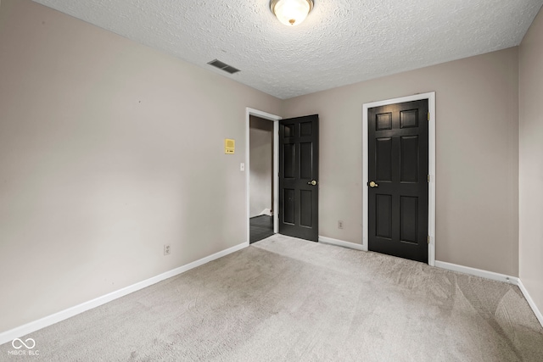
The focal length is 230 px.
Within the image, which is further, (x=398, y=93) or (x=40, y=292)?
(x=398, y=93)

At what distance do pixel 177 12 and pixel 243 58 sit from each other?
886 mm

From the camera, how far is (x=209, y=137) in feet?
10.1

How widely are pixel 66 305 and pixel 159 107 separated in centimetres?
203

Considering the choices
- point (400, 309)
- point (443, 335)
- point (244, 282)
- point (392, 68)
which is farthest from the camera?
point (392, 68)

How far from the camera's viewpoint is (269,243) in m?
3.78

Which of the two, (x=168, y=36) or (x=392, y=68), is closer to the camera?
(x=168, y=36)

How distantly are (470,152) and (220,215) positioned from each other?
3210mm

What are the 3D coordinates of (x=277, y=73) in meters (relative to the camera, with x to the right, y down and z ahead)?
(0.08, -1.47, 3.10)

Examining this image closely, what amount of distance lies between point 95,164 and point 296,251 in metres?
2.70

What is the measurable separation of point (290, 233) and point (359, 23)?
323 centimetres

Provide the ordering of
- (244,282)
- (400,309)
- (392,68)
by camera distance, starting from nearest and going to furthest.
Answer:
(400,309), (244,282), (392,68)

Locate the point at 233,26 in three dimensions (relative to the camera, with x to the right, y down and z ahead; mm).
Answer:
(-345, -1413, 2082)

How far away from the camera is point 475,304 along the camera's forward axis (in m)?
2.06

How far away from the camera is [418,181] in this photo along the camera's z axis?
2975 mm

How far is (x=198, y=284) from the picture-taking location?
2.46 metres

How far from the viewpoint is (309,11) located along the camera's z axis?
1.83m

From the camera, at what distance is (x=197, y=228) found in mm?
2934

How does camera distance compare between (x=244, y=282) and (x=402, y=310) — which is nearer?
(x=402, y=310)

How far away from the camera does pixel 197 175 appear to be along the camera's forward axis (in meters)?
2.93

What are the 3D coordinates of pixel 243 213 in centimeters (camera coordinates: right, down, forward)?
(-44, 51, 361)

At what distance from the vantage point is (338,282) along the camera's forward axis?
8.16 feet

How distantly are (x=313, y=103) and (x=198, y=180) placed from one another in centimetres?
234
